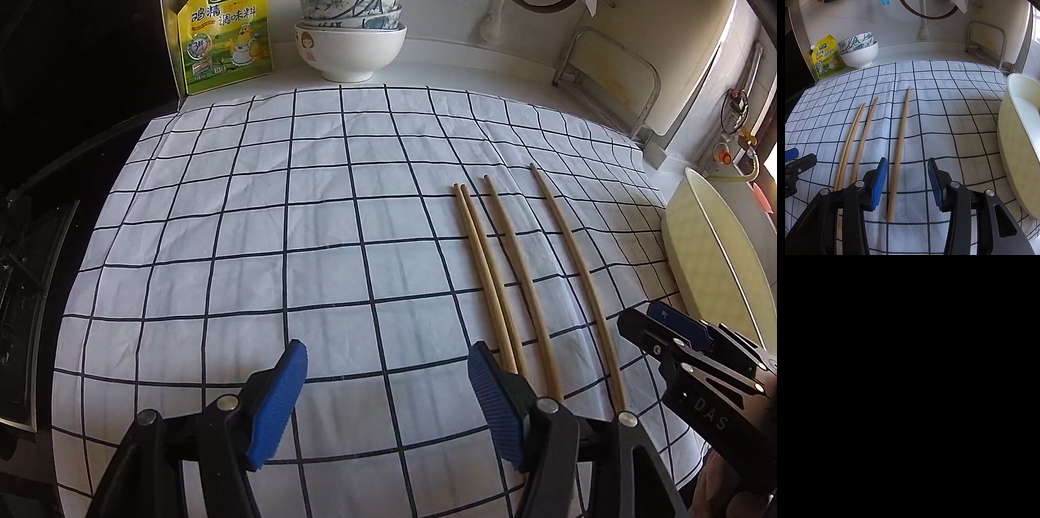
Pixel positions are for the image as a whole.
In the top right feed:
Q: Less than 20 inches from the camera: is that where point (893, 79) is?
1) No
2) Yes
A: 2
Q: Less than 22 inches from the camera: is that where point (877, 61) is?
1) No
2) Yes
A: 2
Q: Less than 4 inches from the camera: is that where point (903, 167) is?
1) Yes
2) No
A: 2
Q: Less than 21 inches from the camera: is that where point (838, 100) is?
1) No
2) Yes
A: 2
